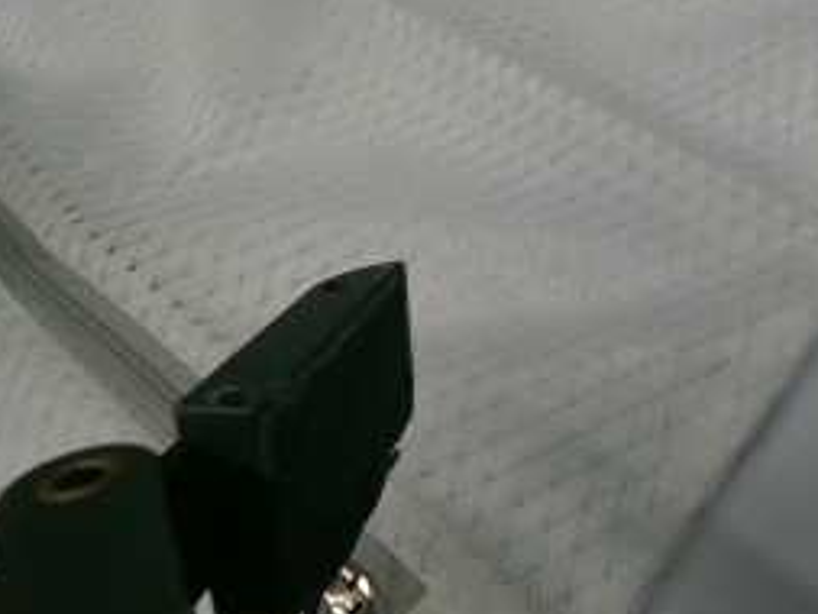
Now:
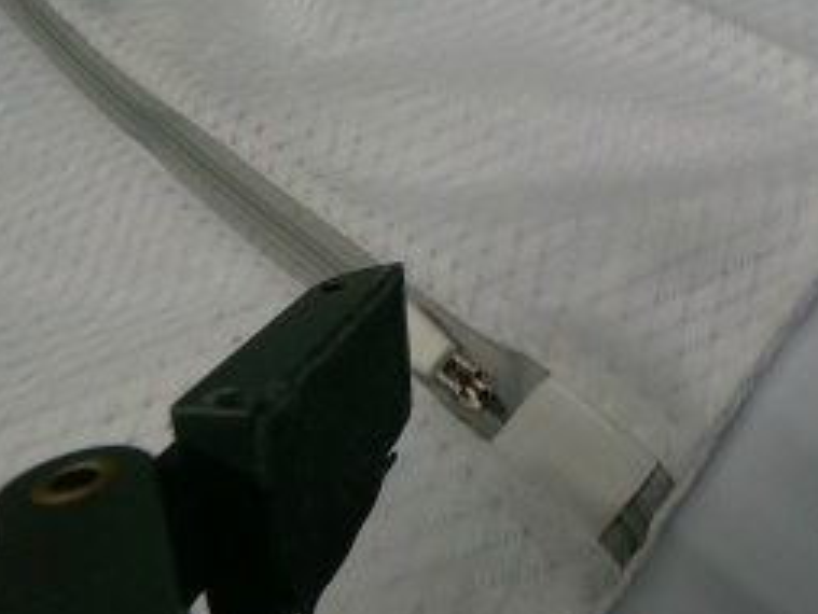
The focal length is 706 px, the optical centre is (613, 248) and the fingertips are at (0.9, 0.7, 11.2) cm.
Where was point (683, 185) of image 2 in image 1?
[591, 334]
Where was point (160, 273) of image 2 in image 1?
[18, 441]
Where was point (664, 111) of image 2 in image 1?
[574, 239]
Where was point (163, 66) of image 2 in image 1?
[33, 184]
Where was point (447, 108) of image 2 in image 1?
[340, 238]
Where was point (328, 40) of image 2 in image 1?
[218, 149]
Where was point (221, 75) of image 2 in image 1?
[96, 197]
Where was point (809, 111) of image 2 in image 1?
[734, 238]
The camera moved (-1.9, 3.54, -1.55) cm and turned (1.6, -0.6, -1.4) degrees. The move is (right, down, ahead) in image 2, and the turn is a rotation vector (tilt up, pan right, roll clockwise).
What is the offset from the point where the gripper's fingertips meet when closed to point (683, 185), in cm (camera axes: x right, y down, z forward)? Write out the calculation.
In image 1: (591, 334)
Lens distortion: small
With the camera's turn undone = (591, 334) rotated by (-1.6, 0.6, 1.4) degrees = (596, 354)
Parallax in y = 354 - 185 = 169 px
Pixels from centre = 354 - 248 = 106 px
Depth = (focal length · move down - pixels from centre · move ahead) / parallax = (706 · 3.54 - 106 · (-1.55)) / 169 = (2499.24 - (-164.3)) / 169 = 2663.54 / 169 = 15.8 cm
Right of the camera = (x - centre x) · depth / focal length = (683 - 613) · 15.8 / 706 = 1.6 cm
Down from the camera = (y - centre y) · depth / focal length = (185 - 248) · 15.8 / 706 = -1.4 cm
From the fingertips = (right, down, depth) - fingertips = (1.6, -1.4, 15.8) - (0.9, 0.7, 11.2) = (0.7, -2.1, 4.6) cm
Would closing now pinch that exact spot? no
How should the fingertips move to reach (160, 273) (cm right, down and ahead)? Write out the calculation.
In image 1: (18, 441)
Lens distortion: small
With the camera's turn undone = (18, 441) rotated by (-1.6, 0.6, 1.4) degrees = (21, 446)
Parallax in y = 446 - 273 = 173 px
Pixels from centre = 446 - 248 = 198 px
Depth = (focal length · move down - pixels from centre · move ahead) / parallax = (706 · 3.54 - 198 · (-1.55)) / 173 = (2499.24 - (-306.9)) / 173 = 2806.14 / 173 = 16.2 cm
Right of the camera = (x - centre x) · depth / focal length = (160 - 613) · 16.2 / 706 = -10.4 cm
Down from the camera = (y - centre y) · depth / focal length = (273 - 248) · 16.2 / 706 = 0.6 cm
From the fingertips = (right, down, depth) - fingertips = (-10.4, 0.6, 16.2) - (0.9, 0.7, 11.2) = (-11.3, -0.1, 5.0) cm
Would closing now pinch that exact spot? no
